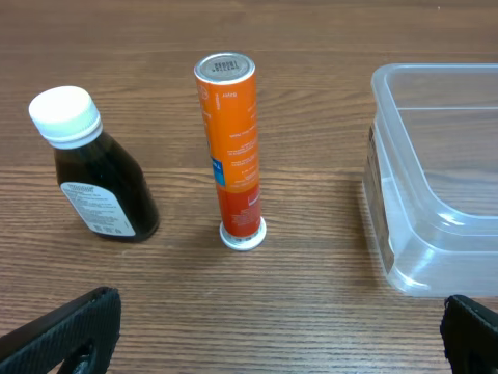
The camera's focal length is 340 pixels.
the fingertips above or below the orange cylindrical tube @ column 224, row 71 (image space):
below
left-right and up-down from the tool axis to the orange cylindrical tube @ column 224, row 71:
2.4 cm left; 5.3 cm up
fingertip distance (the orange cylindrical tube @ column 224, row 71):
10.4 cm
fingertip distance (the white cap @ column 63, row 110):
15.0 cm
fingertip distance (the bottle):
15.2 cm
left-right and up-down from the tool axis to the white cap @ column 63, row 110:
10.9 cm left; 3.3 cm up
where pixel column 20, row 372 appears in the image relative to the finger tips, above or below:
below
